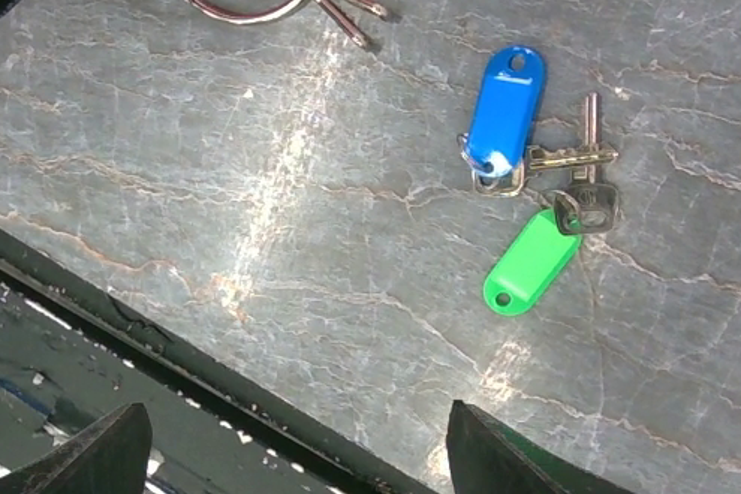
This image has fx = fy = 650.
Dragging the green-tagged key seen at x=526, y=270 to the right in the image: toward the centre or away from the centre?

away from the centre

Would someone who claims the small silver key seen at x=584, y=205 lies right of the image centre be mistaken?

no

